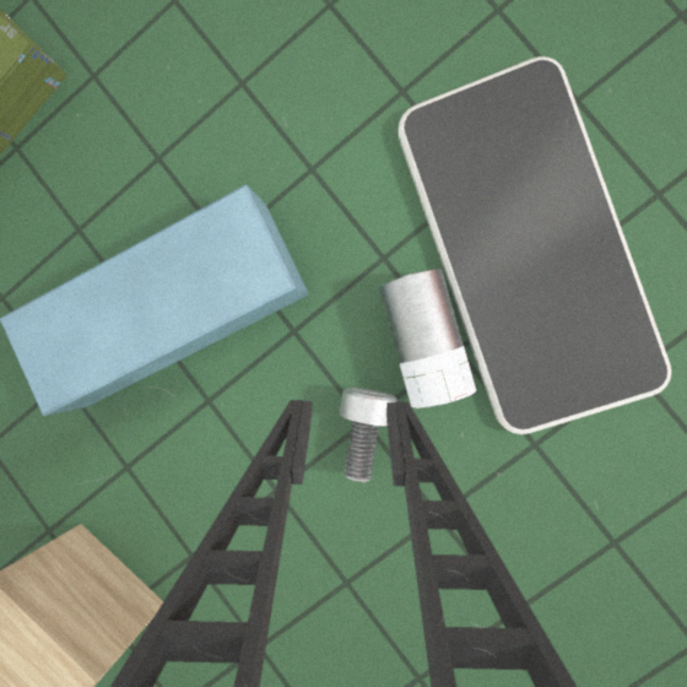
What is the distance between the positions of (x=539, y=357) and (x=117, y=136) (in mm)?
211

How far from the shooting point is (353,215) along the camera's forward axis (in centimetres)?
19.9

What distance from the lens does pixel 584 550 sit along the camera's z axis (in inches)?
7.46

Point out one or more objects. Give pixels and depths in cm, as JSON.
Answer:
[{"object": "block", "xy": [69, 614], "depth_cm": 17.5}, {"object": "bolt", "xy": [363, 428], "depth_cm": 18.3}, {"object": "battery", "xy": [427, 339], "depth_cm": 17.0}, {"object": "phone", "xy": [533, 248], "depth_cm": 18.3}]

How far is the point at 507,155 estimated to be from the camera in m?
0.18

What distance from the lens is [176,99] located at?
208 mm

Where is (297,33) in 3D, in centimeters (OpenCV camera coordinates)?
(-2.0, -13.7, 20.1)

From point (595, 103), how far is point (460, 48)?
0.06m

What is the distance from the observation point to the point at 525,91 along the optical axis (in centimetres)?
18.2

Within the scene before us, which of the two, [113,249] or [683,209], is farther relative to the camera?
[113,249]

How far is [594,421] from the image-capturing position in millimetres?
188

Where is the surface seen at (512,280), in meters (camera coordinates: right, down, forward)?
(0.068, -0.025, 0.184)

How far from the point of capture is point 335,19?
7.84 inches

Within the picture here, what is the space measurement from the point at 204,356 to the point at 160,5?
0.16 m

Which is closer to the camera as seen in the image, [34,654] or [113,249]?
[34,654]

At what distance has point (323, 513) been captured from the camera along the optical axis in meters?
0.20
